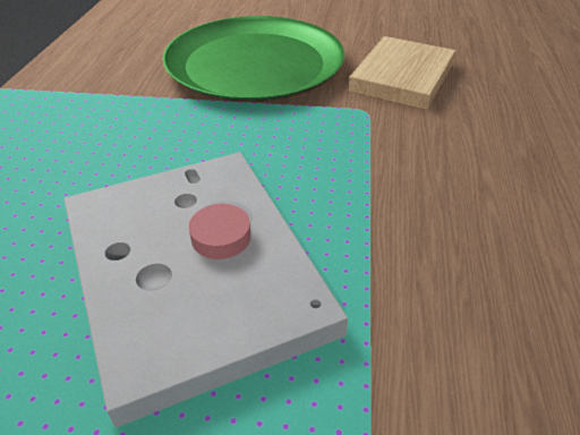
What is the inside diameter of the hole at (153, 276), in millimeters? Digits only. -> 25
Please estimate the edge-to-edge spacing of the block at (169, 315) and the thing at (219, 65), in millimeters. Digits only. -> 104
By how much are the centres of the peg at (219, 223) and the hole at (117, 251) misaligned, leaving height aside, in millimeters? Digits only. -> 77
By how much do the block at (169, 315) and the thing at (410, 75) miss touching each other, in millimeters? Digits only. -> 187
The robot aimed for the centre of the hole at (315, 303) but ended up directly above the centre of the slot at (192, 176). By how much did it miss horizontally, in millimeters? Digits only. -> 172
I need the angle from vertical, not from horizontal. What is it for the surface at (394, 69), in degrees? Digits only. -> 90
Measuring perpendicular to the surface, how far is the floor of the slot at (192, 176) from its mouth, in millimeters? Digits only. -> 8
